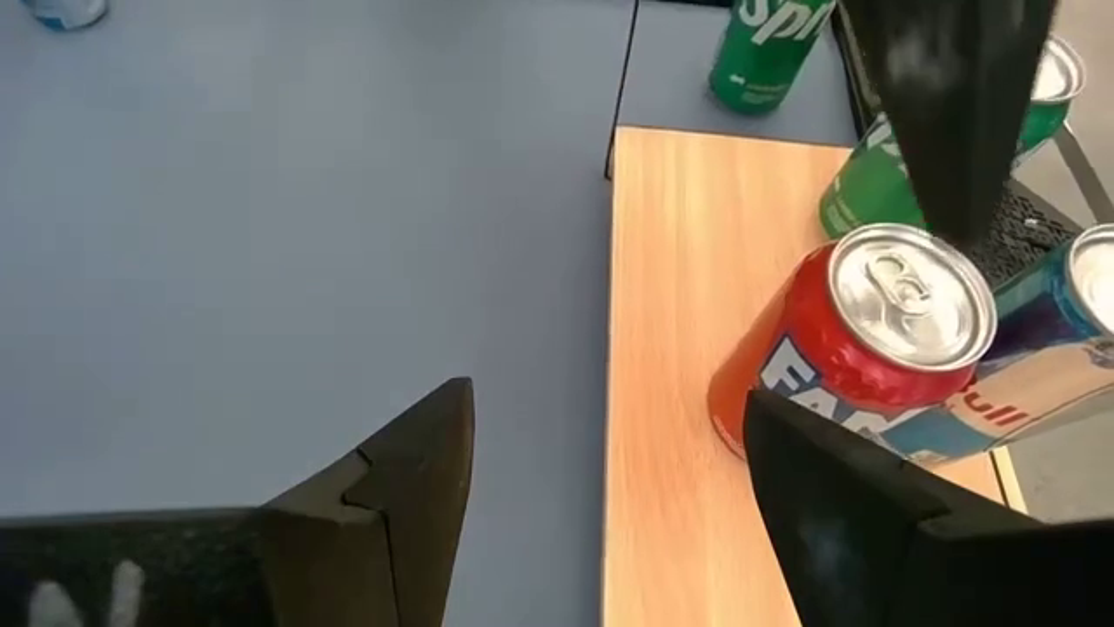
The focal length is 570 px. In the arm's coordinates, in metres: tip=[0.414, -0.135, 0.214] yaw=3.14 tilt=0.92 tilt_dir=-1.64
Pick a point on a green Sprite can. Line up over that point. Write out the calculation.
Green Sprite can: at (867, 197)
Where the gripper would land: (549, 571)
Offset right in the image ≈ 0.158 m
Offset up in the image ≈ 0.168 m
Image right, in the arm's axes = (cos(yaw), sin(yaw)) = (cos(3.14), sin(3.14)) = (-1.000, 0.002)
Image up, in the arm's axes = (-sin(yaw), cos(yaw)) = (-0.002, -1.000)
Move = offset right · image right + offset up · image up = 0.158 · (-1.000, 0.002) + 0.168 · (-0.002, -1.000) = (-0.158, -0.168) m
New position = tip + move = (0.414, -0.135) + (-0.158, -0.168) = (0.256, -0.303) m
Distance to move = √((-0.158)² + (-0.168)²) = 0.231 m
Lined up before moving (within 0.02 m)? 0.231 ≥ 0.02, so no
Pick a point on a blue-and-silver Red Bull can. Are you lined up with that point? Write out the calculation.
Blue-and-silver Red Bull can: at (1041, 380)
Where the gripper would land: (549, 571)
Offset right in the image ≈ 0.161 m
Offset up in the image ≈ 0.042 m
Image right, in the arm's axes = (cos(yaw), sin(yaw)) = (cos(3.14), sin(3.14)) = (-1.000, 0.002)
Image up, in the arm's axes = (-sin(yaw), cos(yaw)) = (-0.002, -1.000)
Move = offset right · image right + offset up · image up = 0.161 · (-1.000, 0.002) + 0.042 · (-0.002, -1.000) = (-0.161, -0.042) m
New position = tip + move = (0.414, -0.135) + (-0.161, -0.042) = (0.253, -0.177) m
Distance to move = √((-0.161)² + (-0.042)²) = 0.166 m
Lined up (within 0.02 m)? 0.166 ≥ 0.02, so no
